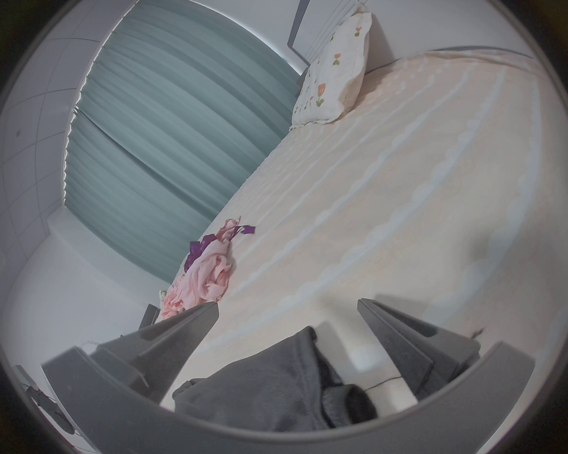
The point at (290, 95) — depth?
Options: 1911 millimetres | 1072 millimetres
1072 millimetres

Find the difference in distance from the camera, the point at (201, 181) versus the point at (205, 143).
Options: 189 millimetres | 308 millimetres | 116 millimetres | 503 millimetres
189 millimetres

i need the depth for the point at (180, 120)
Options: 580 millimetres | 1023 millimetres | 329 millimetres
1023 millimetres

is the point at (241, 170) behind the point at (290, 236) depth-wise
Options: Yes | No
Yes

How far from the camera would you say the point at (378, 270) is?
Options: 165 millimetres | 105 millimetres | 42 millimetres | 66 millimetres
105 millimetres

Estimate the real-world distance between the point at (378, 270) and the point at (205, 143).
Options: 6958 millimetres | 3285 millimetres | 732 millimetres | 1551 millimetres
1551 millimetres

